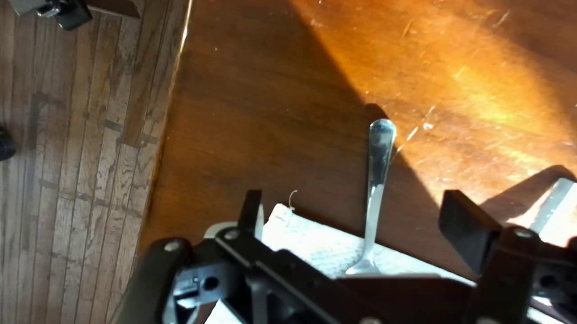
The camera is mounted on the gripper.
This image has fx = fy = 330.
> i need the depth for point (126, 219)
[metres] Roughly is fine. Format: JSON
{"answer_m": 1.14}
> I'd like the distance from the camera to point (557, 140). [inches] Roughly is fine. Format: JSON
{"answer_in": 7}
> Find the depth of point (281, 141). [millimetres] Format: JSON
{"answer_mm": 187}
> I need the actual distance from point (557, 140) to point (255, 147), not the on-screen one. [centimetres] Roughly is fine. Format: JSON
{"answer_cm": 16}
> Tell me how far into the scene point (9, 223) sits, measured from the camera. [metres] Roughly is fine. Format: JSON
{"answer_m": 1.18}
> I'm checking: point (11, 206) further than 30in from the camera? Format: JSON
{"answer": true}
